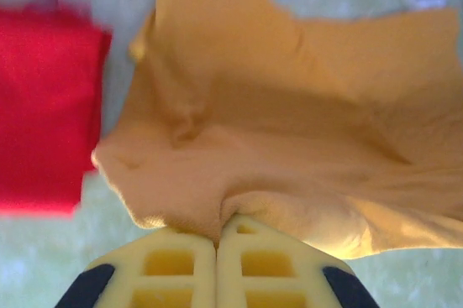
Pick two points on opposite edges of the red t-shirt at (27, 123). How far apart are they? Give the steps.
Physical span ≈ 21.6 cm
Opposite edges: (27, 4), (27, 214)
Span in the image = 214 - 4 = 210 px
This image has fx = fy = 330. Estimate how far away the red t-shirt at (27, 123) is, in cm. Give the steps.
Distance = focal length · physical span / span in the image = 330 · 21.6 / 210 = 33.9 cm
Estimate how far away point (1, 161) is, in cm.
31.8
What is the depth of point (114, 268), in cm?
6.2
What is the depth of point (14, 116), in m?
0.330
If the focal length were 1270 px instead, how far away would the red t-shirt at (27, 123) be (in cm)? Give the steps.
Distance = focal length · physical span / span in the image = 1270 · 21.6 / 210 = 130.6 cm
